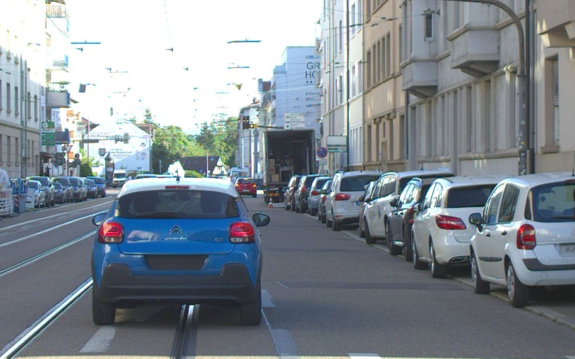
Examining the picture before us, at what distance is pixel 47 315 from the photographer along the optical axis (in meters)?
16.9

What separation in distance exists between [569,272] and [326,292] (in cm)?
308

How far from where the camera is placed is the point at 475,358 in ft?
44.0

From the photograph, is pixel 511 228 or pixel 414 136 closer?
pixel 511 228

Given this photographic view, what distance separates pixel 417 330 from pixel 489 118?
3136 cm

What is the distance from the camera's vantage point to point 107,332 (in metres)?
15.2

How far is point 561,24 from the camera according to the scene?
33.4 meters

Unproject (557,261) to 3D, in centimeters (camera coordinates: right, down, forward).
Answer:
(313, 95, 1912)

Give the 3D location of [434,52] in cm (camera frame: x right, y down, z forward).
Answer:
(487, -418, 5432)

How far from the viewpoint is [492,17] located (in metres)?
42.5

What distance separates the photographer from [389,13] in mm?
74602

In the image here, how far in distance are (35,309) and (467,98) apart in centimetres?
3459

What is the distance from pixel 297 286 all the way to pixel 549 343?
729 centimetres

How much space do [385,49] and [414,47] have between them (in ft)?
44.6

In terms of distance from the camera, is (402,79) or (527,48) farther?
(402,79)

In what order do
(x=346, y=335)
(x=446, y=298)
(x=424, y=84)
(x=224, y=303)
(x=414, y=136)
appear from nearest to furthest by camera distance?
(x=346, y=335) → (x=224, y=303) → (x=446, y=298) → (x=424, y=84) → (x=414, y=136)

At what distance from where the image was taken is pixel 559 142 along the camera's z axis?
36506 millimetres

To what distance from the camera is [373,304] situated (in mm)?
18878

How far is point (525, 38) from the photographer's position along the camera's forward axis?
41.3 m

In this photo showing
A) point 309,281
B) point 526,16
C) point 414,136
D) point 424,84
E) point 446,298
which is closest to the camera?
point 446,298

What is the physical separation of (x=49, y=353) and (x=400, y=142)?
5926 cm

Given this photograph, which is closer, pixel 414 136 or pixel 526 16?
pixel 526 16

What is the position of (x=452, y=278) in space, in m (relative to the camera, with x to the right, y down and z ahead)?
(2.44, 1.45, 24.23)
